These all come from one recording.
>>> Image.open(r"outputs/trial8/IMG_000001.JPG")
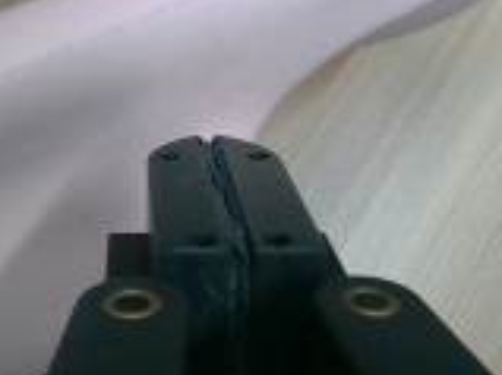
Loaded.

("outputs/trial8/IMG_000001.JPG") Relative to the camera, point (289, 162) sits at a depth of 21.9 cm.
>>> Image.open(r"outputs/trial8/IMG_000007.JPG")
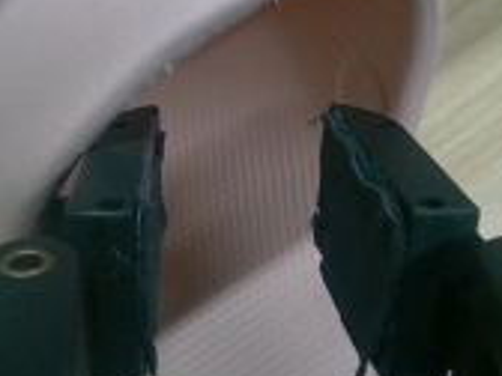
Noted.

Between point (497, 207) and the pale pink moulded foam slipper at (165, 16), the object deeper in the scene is point (497, 207).
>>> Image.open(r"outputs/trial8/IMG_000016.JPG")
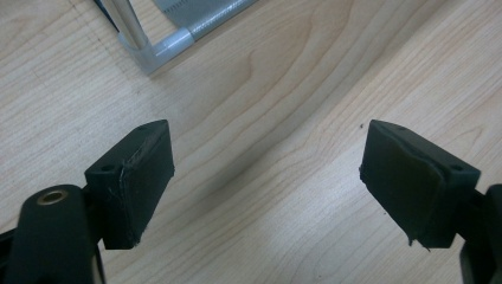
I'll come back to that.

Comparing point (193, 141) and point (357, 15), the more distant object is point (357, 15).
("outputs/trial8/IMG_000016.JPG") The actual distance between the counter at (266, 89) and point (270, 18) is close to 5.0 cm.
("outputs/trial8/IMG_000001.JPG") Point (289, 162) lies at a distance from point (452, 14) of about 7.9 cm.
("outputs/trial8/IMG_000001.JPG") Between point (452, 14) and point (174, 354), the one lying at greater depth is point (452, 14).
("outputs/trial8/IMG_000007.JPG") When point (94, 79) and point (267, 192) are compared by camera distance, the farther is point (267, 192).
